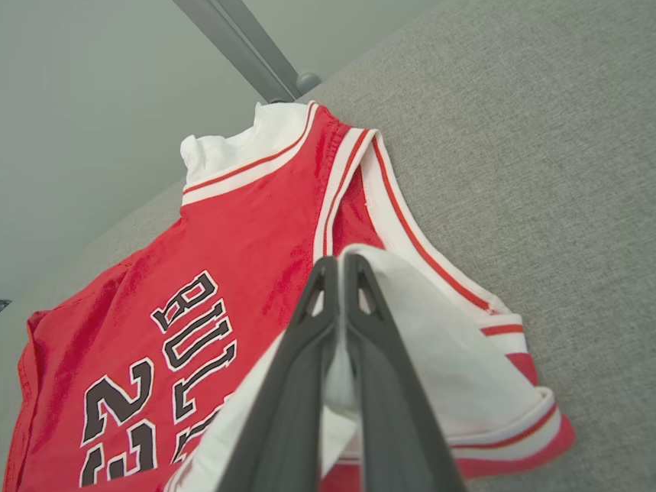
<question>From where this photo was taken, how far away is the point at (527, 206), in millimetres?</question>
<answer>Its depth is about 182 mm.</answer>
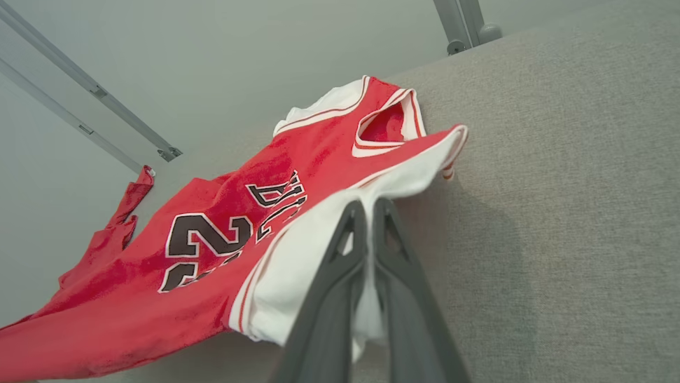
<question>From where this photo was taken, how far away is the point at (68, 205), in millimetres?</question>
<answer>Its depth is about 939 mm.</answer>
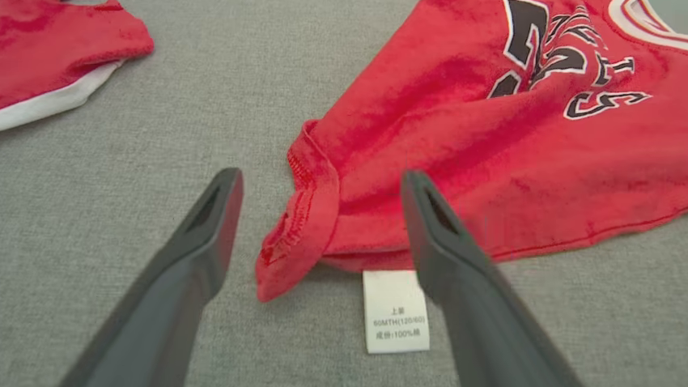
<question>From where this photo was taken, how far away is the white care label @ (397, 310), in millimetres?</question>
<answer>Its depth is about 169 mm.</answer>
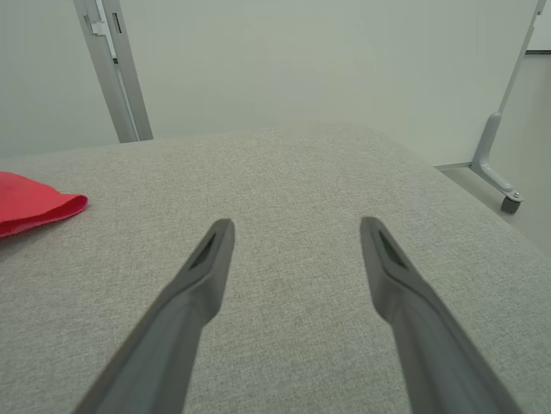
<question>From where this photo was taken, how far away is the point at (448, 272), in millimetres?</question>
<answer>Its depth is about 246 mm.</answer>
